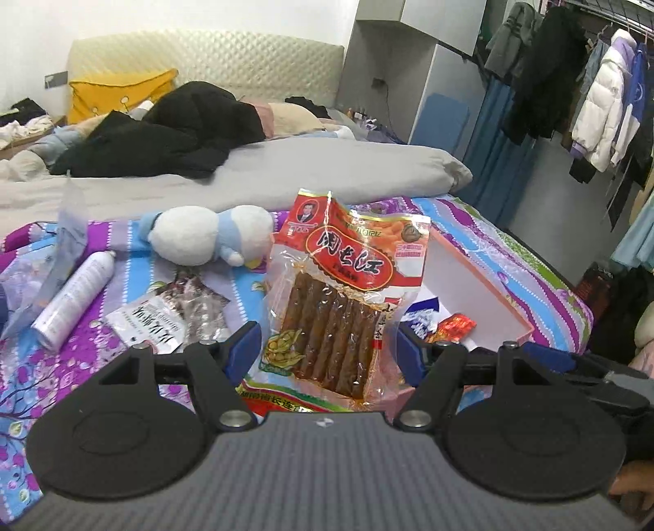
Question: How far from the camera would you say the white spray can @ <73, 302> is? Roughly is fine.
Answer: 36 centimetres.

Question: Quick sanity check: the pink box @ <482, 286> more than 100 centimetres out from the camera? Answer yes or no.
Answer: No.

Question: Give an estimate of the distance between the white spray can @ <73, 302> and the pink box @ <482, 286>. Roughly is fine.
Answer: 69 centimetres.

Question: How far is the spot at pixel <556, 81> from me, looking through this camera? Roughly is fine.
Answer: 102 centimetres.

